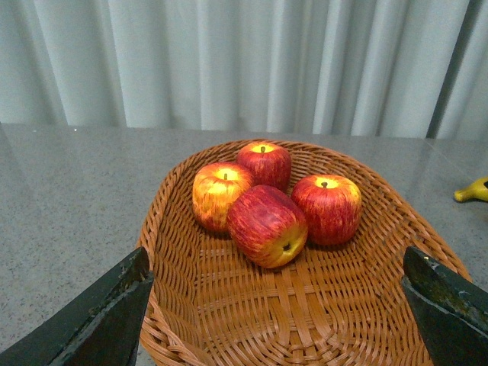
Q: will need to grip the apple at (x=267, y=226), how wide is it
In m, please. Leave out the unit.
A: 0.073
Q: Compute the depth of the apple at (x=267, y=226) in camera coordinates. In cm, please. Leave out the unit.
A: 25.3
